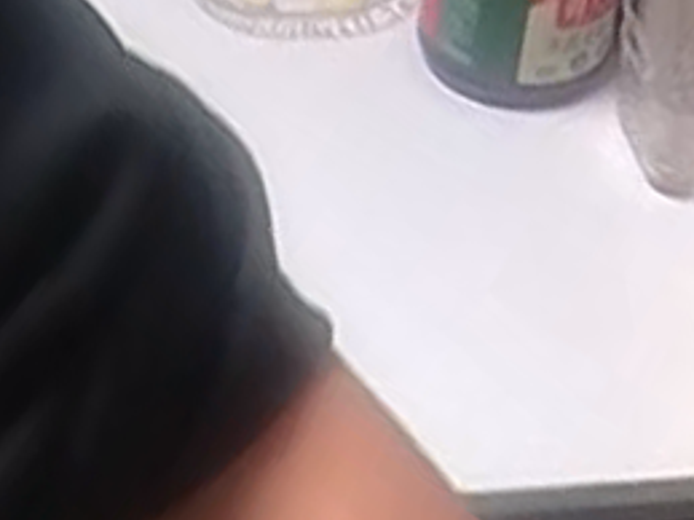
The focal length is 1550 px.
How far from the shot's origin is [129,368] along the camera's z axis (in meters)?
0.289

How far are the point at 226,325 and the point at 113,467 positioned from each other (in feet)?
0.115

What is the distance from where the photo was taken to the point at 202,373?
11.84 inches

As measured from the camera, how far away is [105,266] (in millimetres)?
277

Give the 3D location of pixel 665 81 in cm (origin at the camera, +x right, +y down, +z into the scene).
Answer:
(15.3, -8.6, 75.6)

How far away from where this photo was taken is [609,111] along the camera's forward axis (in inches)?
30.75

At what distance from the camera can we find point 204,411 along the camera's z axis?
0.306 meters

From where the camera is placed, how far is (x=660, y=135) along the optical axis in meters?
0.761

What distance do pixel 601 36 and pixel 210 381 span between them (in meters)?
0.534

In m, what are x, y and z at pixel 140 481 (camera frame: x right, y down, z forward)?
(-0.040, 0.043, 0.302)

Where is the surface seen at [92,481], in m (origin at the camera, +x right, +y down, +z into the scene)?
(-0.048, 0.042, 0.295)

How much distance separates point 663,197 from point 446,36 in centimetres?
13.7

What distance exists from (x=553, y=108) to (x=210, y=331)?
0.527 m

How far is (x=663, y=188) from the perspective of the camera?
30.33 inches

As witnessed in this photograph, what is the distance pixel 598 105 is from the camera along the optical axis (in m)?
0.780

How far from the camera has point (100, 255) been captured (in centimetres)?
27.4

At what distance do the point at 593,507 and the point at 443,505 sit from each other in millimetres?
356

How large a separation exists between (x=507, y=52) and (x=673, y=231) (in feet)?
0.397
